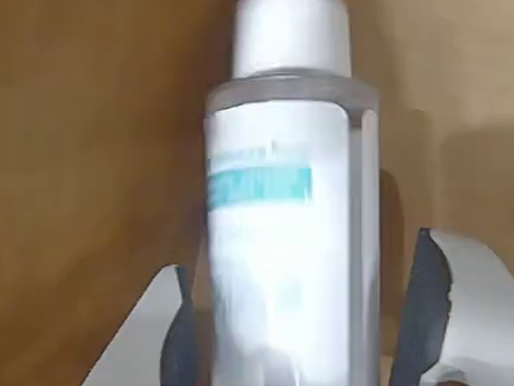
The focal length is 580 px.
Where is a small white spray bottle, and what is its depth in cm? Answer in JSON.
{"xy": [293, 243], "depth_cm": 10.2}
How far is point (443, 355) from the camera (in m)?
0.094
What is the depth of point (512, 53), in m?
0.148
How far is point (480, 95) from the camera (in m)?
0.154
